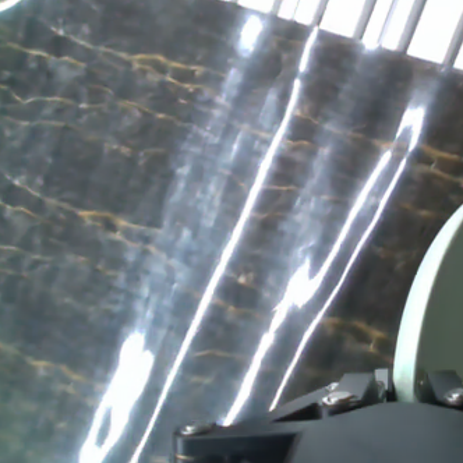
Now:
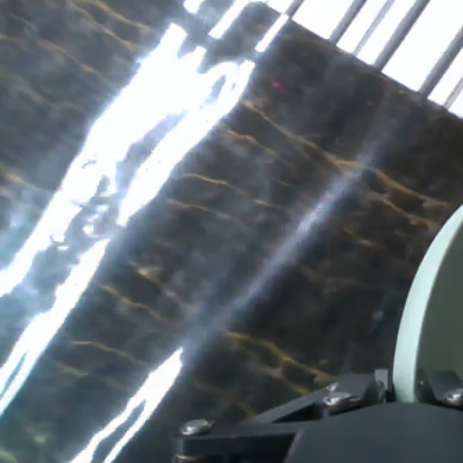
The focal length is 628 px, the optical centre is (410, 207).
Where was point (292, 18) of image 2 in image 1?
[319, 27]
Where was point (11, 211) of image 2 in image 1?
[126, 251]
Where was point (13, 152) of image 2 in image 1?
[116, 201]
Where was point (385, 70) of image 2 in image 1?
[409, 51]
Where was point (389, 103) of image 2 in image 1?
[419, 80]
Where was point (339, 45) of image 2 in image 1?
[364, 39]
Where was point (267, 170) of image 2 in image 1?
[324, 168]
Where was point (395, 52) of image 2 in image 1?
[414, 32]
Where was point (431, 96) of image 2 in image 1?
[456, 64]
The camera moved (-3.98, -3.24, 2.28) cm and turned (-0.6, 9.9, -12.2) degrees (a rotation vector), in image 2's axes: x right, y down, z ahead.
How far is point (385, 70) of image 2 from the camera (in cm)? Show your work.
In image 1: (409, 51)
Lens distortion: small
Corrected for the turn = (409, 51) rotated by (0.6, -9.9, 12.2) degrees = (335, 34)
Parallax in x = 335 - 385 = -50 px
Pixels from centre = 335 - 410 = -75 px
Depth = (focal length · move right - pixels from centre · move ahead) / parallax = (628 · (-3.98) - (-75) · 2.28) / (-50) = (-2499.44 - (-171)) / (-50) = -2328.44 / (-50) = 46.6 cm
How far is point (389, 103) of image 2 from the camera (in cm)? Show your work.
In image 1: (419, 80)
Lens distortion: small
Corrected for the turn = (419, 80) rotated by (0.6, -9.9, 12.2) degrees = (338, 65)
Parallax in x = 338 - 389 = -51 px
Pixels from centre = 338 - 410 = -72 px
Depth = (focal length · move right - pixels from centre · move ahead) / parallax = (628 · (-3.98) - (-72) · 2.28) / (-51) = (-2499.44 - (-164.16)) / (-51) = -2335.28 / (-51) = 45.8 cm
